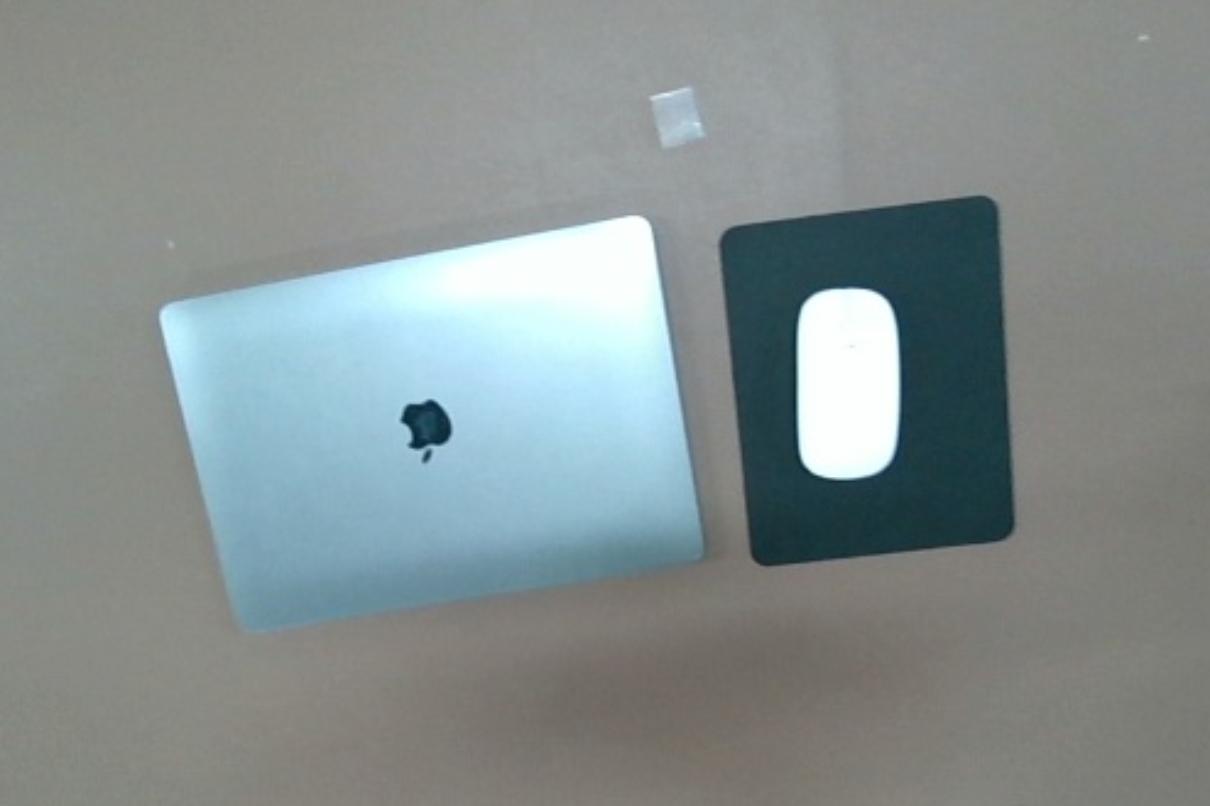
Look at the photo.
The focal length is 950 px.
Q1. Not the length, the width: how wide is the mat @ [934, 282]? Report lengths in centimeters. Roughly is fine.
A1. About 16 cm

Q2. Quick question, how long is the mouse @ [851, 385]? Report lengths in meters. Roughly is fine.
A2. About 0.11 m

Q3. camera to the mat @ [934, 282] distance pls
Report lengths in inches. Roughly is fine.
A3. About 22 in

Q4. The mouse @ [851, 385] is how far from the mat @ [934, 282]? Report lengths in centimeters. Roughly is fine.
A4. About 8 cm

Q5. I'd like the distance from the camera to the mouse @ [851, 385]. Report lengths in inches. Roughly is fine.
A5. About 22 in

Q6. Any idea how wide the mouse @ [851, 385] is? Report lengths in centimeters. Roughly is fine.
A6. About 6 cm

